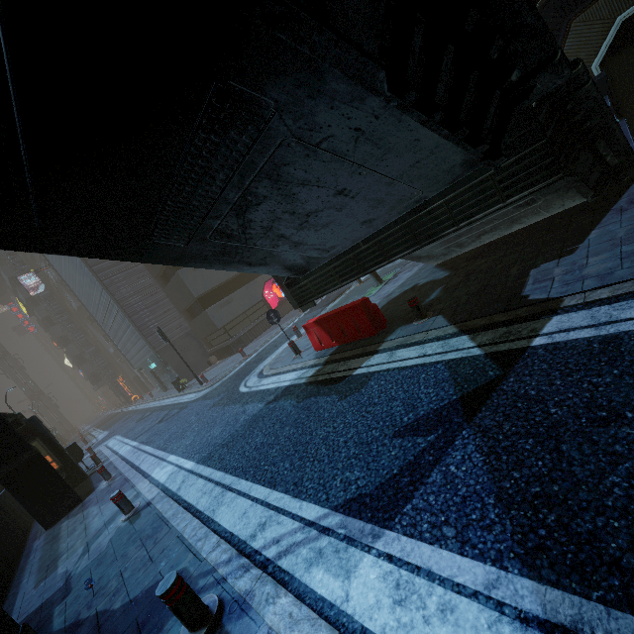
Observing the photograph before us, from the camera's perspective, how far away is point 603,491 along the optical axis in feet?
7.31

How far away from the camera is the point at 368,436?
4438 mm

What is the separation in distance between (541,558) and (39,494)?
13516 millimetres

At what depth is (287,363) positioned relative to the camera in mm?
10633

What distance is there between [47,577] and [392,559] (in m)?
8.31

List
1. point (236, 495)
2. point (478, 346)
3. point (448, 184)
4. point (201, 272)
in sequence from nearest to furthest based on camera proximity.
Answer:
point (448, 184) → point (478, 346) → point (236, 495) → point (201, 272)

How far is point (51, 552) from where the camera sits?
314 inches

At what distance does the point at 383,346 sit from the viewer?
22.9ft

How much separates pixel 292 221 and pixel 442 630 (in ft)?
14.4

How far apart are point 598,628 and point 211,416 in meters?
10.3

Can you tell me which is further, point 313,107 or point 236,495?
point 236,495

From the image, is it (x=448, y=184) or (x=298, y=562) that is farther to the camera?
(x=448, y=184)

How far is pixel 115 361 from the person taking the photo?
1628 inches

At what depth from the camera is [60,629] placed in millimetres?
4688

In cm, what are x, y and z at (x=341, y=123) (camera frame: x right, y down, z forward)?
(23, -180, 295)

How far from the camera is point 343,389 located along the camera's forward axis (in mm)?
6285

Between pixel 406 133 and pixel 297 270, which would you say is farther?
pixel 297 270

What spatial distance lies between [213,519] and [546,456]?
15.3ft

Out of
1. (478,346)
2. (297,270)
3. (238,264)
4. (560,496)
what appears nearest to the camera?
(560,496)

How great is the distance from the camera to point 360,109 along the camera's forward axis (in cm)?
282

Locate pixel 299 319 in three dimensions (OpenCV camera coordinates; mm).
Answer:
(-1001, 143, 18312)

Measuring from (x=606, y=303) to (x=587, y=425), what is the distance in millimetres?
2150

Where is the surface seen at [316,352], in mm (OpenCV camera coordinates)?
(-15, 1078, 9719)
